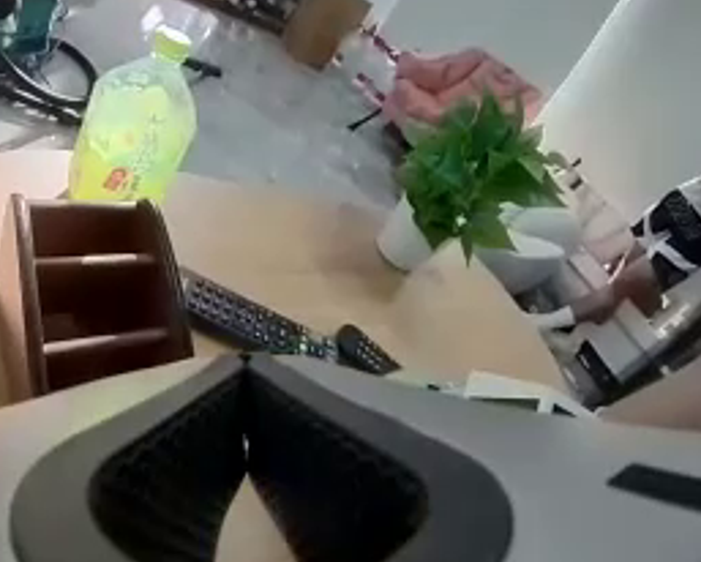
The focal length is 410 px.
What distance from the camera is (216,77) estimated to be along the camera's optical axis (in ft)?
6.35

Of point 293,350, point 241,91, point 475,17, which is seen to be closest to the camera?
point 293,350

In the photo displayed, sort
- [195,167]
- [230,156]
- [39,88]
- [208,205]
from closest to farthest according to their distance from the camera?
1. [208,205]
2. [39,88]
3. [195,167]
4. [230,156]

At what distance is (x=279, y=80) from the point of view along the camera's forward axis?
8.062 ft

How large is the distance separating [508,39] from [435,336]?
2761 millimetres

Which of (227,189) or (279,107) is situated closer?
(227,189)

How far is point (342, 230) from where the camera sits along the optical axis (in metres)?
0.67

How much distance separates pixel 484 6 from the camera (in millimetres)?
2638

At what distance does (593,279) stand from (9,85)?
2682 mm

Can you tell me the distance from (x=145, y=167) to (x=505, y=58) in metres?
2.95

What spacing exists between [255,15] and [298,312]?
363.3 cm

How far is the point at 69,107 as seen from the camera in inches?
40.31

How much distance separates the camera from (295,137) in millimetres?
2001

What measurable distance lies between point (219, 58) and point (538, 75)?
207.2 cm

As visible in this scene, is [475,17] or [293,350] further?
[475,17]

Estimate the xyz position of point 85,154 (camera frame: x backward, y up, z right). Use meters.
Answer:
(-0.315, 0.107, -0.241)

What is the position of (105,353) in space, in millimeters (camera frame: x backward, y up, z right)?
(-226, -51, -143)

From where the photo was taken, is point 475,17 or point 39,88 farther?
point 475,17

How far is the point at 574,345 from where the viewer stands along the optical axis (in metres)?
2.03

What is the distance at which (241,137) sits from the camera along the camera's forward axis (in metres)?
1.67

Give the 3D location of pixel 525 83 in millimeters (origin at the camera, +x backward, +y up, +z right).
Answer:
(-2441, 1176, 1168)

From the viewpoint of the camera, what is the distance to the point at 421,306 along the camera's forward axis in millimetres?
657

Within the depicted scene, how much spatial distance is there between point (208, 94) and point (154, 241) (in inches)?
70.83
